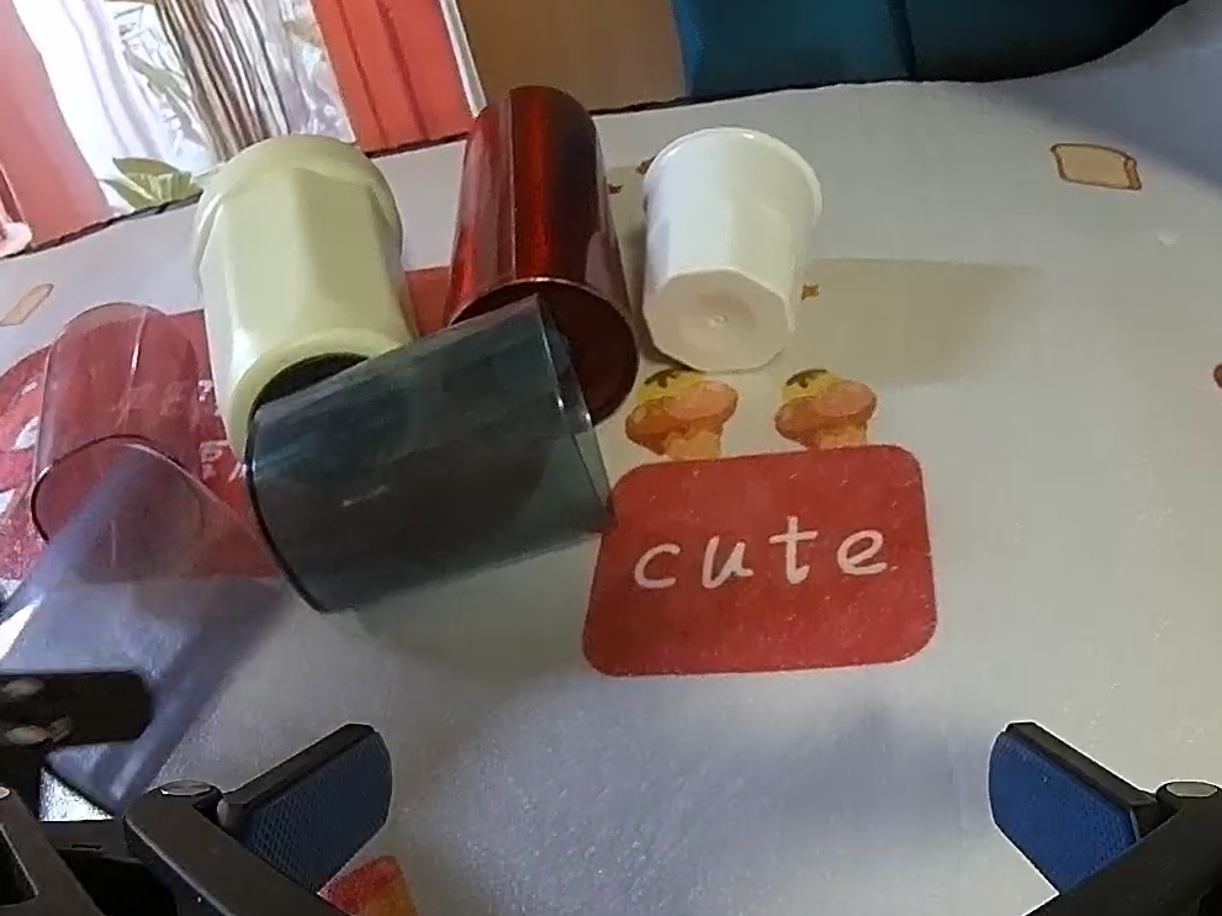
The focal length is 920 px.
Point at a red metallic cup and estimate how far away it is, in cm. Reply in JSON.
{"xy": [538, 233], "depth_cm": 28.6}
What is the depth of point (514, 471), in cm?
22.6
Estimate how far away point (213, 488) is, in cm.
29.3
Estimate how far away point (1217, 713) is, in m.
0.20
